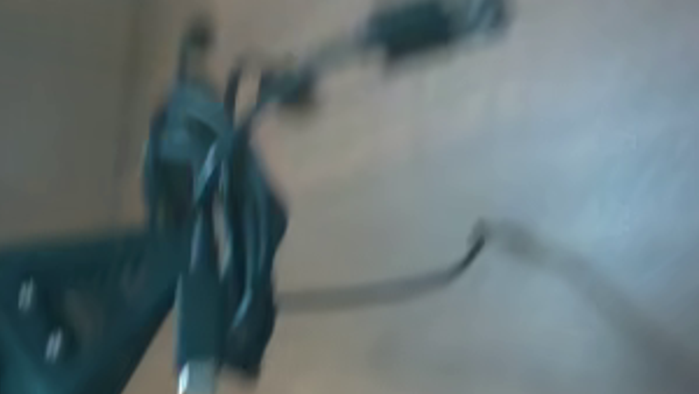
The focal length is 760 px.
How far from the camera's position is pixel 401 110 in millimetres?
445

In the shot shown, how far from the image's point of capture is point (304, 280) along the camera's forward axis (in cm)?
52.3

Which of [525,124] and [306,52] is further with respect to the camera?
[306,52]

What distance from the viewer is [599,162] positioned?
0.318 metres

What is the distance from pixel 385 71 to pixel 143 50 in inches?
23.51

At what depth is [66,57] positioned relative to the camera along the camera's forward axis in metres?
0.980

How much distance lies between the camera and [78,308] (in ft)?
0.820

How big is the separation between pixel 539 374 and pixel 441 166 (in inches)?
4.93

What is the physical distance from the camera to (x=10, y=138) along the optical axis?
3.068ft

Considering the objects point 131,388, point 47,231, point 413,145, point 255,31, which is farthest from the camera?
point 47,231

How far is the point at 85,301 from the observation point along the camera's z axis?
25.2 centimetres

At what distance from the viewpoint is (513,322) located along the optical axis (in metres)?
0.347

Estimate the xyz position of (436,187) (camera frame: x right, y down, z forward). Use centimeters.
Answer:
(4.6, -0.5, 40.9)

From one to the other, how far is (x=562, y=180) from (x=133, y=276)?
0.611 feet

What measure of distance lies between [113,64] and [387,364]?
0.729 meters

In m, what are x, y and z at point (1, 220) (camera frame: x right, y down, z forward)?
(-0.438, 0.029, 0.916)

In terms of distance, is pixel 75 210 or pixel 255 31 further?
pixel 75 210
